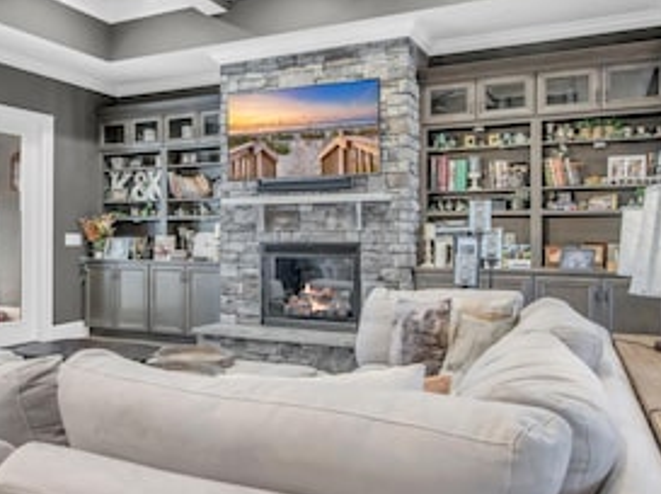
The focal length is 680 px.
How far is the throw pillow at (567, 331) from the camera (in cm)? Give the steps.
Edge pixels: (522, 308), (605, 354)
Real size ≈ 28.6 cm
Size in pixels = √((605 − 522)² + (354 − 308)²) = 95 px
Distance from the camera = focal length × real size / size in pixels = 680 × 28.6 / 95 = 204.7 cm
